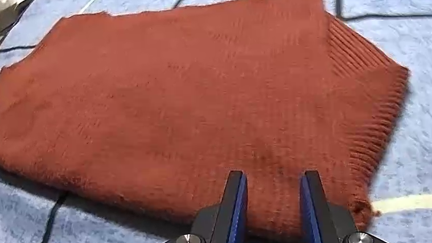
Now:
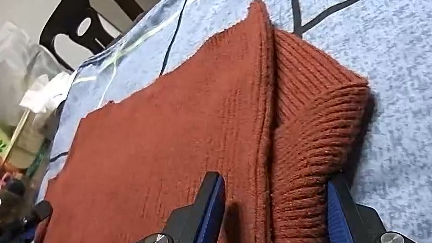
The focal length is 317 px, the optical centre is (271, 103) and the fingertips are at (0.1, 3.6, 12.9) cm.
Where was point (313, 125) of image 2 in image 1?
[376, 80]
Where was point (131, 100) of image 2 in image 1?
[137, 17]
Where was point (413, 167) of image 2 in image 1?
out of view
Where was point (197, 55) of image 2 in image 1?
[238, 1]
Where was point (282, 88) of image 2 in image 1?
[334, 52]
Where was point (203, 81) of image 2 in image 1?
[246, 23]
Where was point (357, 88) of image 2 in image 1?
[406, 70]
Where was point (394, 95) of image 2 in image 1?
[424, 85]
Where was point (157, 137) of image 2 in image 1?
[179, 55]
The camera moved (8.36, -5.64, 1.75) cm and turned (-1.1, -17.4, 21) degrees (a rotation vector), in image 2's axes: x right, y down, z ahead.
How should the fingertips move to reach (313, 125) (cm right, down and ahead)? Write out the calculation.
In image 1: (376, 80)
Lens distortion: small
With the camera's turn undone = (376, 80) rotated by (1.1, 17.4, -21) degrees = (477, 8)
Shift in x = 477 − 313 = 164 px
Pixels from centre = 477 − 271 = 206 px
Depth = (focal length × move right − pixels from centre × move ahead) ÷ shift = (317 × 8.36 − 206 × 1.75) ÷ 164 = (2650.12 − 360.5) ÷ 164 = 2289.62 ÷ 164 = 14.0 cm
Right of the camera = (x − centre x) × depth ÷ focal length = (313 − 271) × 14.0 ÷ 317 = 1.9 cm
Down from the camera = (y − centre y) × depth ÷ focal length = (125 − 103) × 14.0 ÷ 317 = 1.0 cm
From the fingertips = (right, down, depth) − fingertips = (1.9, 1.0, 14.0) − (0.1, 3.6, 12.9) = (1.8, -2.6, 1.1) cm
Between the fingers? no
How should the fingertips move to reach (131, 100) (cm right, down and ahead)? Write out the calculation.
In image 1: (137, 17)
Lens distortion: significant, but it mostly cancels in the depth
With the camera's turn undone = (137, 17) rotated by (1.1, 17.4, -21) degrees = (218, 51)
Shift in x = 218 − 131 = 87 px
Pixels from centre = 218 − 271 = -53 px
Depth = (focal length × move right − pixels from centre × move ahead) ÷ shift = (317 × 8.36 − (-53) × 1.75) ÷ 87 = (2650.12 − (-92.75)) ÷ 87 = 2742.87 ÷ 87 = 31.5 cm
Right of the camera ≈ -15.0 cm
Down from the camera ≈ -0.4 cm
From the fingertips = (right, down, depth) − fingertips = (-15.0, -0.4, 31.5) − (0.1, 3.6, 12.9) = (-15.1, -4.0, 18.6) cm
Between the fingers? no
